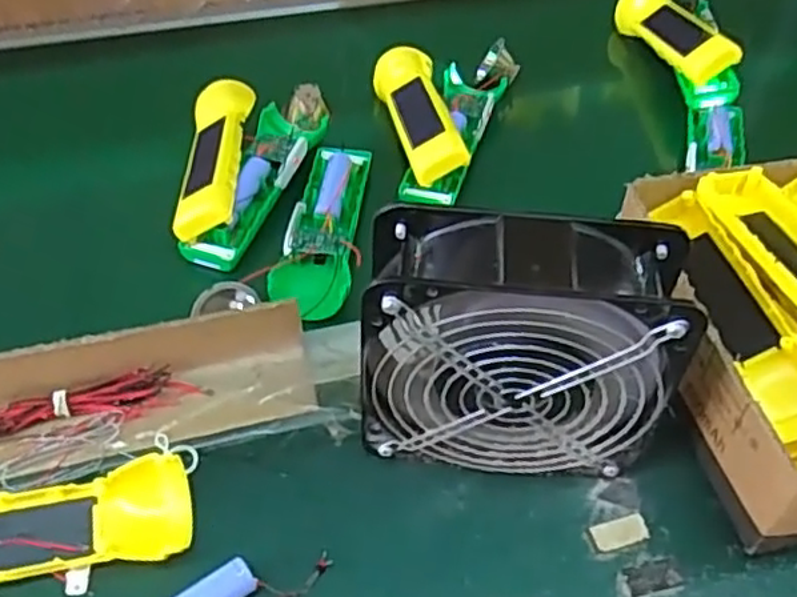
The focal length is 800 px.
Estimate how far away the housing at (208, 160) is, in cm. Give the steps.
Edges: (228, 78), (194, 240)
Physical size ~ 12.3 cm
Apparent size = sqrt((228 - 194)**2 + (240 - 78)**2) = 166 px
Depth = focal length * physical size / apparent size = 800 * 12.3 / 166 = 59.3 cm
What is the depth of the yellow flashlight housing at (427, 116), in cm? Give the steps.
Edges: (390, 48), (448, 174)
Physical size ~ 11.0 cm
Apparent size = sqrt((448 - 390)**2 + (174 - 48)**2) = 139 px
Depth = focal length * physical size / apparent size = 800 * 11.0 / 139 = 63.3 cm
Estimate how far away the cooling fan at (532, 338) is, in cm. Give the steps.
Edges: (360, 325), (707, 325)
Physical size ~ 17.7 cm
Apparent size = 707 - 360 = 347 px
Depth = focal length * physical size / apparent size = 800 * 17.7 / 347 = 40.8 cm
